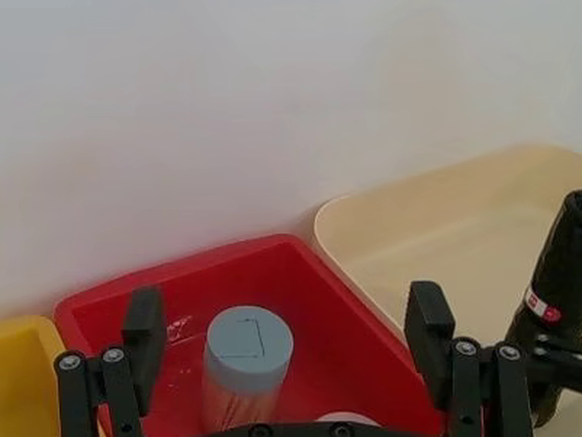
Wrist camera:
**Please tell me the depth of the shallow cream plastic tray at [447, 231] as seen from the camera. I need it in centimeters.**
About 56.8 cm

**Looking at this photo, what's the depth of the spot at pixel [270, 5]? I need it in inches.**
About 13.0 in

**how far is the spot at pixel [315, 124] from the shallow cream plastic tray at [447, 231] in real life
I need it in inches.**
About 9.0 in

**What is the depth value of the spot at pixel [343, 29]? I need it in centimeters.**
About 37.1 cm

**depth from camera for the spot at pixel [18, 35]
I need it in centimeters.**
About 26.0 cm

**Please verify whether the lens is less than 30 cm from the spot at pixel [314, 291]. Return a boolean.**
False

